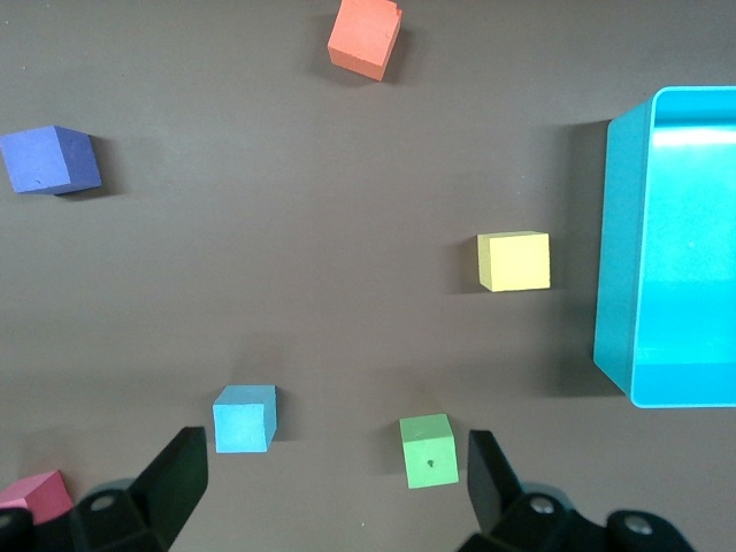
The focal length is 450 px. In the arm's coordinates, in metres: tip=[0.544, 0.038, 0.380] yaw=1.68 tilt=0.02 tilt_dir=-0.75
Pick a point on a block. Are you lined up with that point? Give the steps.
Block: pixel (363, 35)
Where the gripper would land: (363, 286)
Gap right in the image ≈ 0.006 m
Gap up in the image ≈ 0.269 m
Image right, in the arm's axes = (cos(yaw), sin(yaw)) = (cos(1.68), sin(1.68)) = (-0.109, 0.994)
Image up, in the arm's axes = (-sin(yaw), cos(yaw)) = (-0.994, -0.109)
Move = gap right * image right + gap up * image up = 0.006 * (-0.109, 0.994) + 0.269 * (-0.994, -0.109) = (-0.268, -0.023) m
Target = tip + move = (0.544, 0.038) + (-0.268, -0.023) = (0.276, 0.015) m
Distance to move = sqrt((-0.268)^2 + (-0.023)^2) = 0.269 m
Lined up (within 0.02 m)? 0.269 >= 0.02, so no
